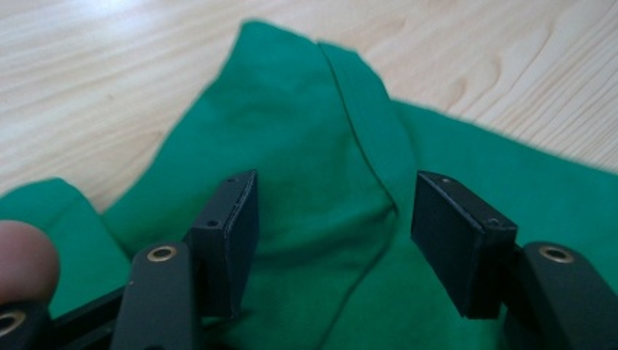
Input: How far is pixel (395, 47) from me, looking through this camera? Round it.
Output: 19 centimetres.
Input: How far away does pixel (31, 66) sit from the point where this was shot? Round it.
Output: 17 centimetres.
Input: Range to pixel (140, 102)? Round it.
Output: 16 centimetres.
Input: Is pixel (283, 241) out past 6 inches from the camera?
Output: No.
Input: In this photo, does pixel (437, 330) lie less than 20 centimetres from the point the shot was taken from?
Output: Yes.
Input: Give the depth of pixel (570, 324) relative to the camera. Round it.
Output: 5 centimetres.
